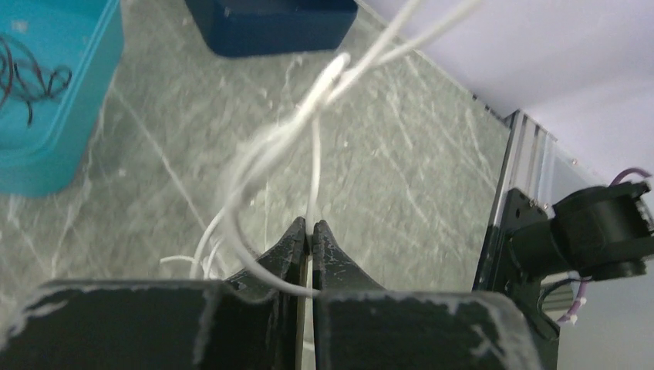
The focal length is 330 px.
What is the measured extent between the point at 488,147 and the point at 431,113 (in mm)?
108

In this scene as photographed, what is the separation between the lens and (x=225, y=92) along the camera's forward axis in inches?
13.55

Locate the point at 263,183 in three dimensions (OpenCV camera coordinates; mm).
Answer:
(-60, -3, 318)

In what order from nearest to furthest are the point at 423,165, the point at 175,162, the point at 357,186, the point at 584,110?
the point at 175,162 → the point at 357,186 → the point at 423,165 → the point at 584,110

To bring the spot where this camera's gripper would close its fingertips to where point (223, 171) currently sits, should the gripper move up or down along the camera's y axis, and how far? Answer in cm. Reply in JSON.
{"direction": "up", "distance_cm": 3.2}

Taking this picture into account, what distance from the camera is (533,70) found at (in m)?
0.536

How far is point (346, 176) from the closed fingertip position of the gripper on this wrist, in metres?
0.220

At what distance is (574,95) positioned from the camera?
53.3 cm

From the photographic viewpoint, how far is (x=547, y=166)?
54.8 cm

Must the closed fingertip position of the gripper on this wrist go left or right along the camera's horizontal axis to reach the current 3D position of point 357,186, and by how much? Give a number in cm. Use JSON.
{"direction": "right", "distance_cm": 4.0}

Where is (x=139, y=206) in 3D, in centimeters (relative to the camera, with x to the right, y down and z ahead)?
(-14.9, 1.6, 26.4)

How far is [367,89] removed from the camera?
0.442 metres

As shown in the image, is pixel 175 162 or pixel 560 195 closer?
pixel 175 162

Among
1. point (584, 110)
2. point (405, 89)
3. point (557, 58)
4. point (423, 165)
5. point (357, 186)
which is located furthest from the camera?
point (584, 110)

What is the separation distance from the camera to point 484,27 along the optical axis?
20.59 inches

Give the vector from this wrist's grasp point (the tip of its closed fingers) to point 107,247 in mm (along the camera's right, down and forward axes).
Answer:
(-156, 27, 95)

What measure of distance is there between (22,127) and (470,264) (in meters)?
0.444

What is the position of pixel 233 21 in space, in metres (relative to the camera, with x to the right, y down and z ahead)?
(-0.090, -0.161, 0.322)

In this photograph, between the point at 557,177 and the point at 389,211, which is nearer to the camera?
the point at 389,211

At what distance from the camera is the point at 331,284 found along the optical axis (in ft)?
0.258

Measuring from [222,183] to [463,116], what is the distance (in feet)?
1.260

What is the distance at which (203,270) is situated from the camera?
265 mm

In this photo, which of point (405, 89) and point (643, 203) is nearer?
point (643, 203)

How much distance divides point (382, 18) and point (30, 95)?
465 mm

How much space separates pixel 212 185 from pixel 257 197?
0.136ft

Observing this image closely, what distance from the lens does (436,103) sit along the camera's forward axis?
0.494 metres

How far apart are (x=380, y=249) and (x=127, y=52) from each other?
315mm
